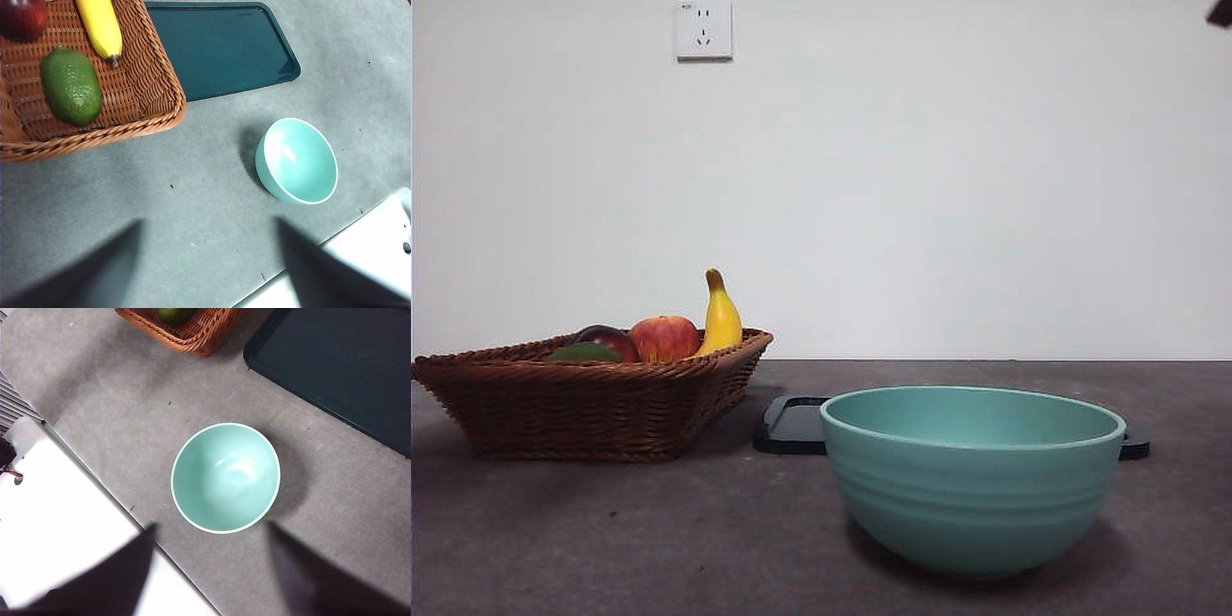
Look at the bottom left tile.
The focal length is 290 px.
the teal bowl at pixel (x=224, y=477) offset left or right of the gripper = Right: 0.017 m
forward reach from fingertips to the teal bowl at pixel (x=224, y=477) = 0.221 m
